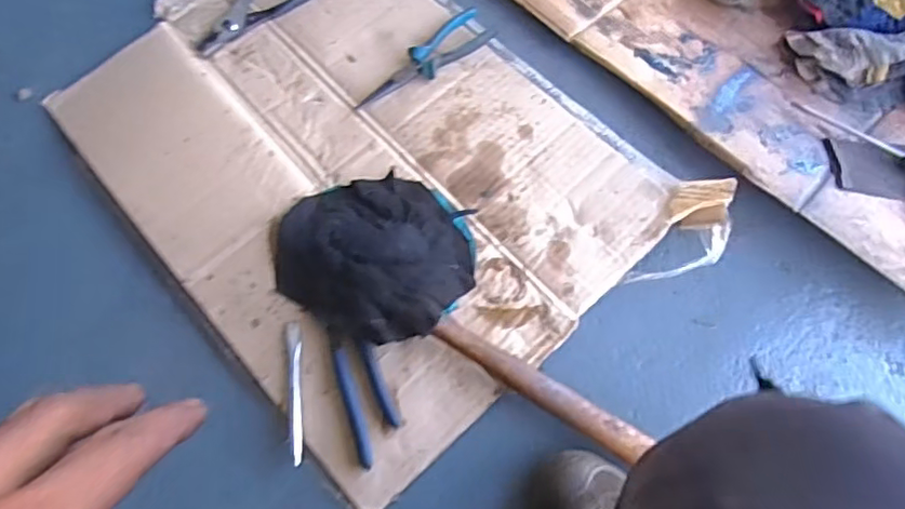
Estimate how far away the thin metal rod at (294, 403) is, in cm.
58.7
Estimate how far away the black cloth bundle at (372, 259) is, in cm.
62.9
